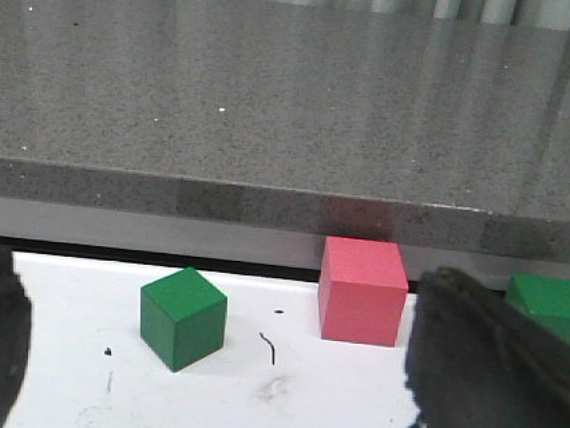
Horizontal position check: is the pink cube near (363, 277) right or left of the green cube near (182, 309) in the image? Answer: Right.
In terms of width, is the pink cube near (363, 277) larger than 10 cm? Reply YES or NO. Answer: NO.
